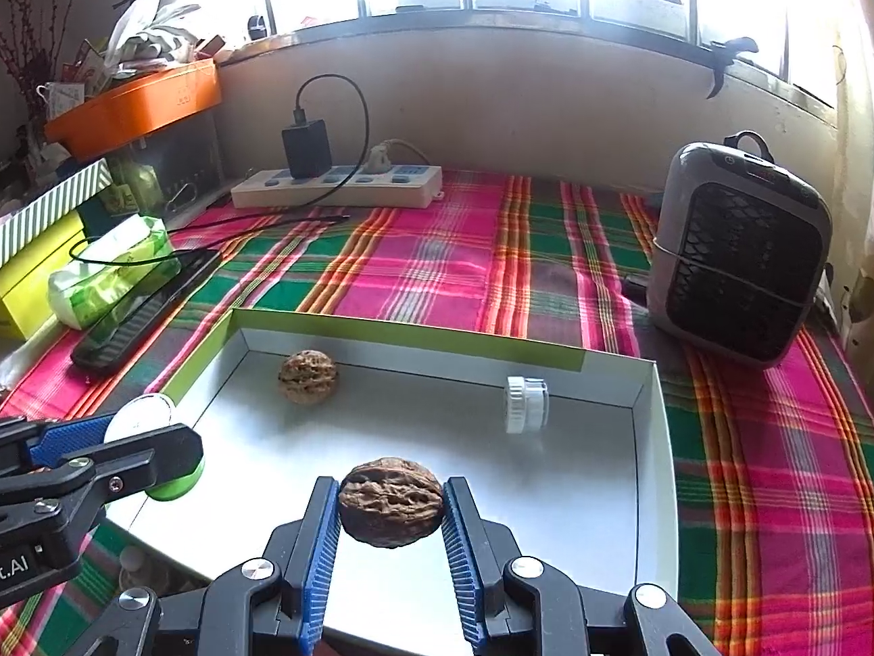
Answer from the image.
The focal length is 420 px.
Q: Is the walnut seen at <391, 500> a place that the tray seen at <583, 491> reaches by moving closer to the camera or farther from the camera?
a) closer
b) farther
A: a)
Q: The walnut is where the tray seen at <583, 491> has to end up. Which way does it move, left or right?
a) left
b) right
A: a)
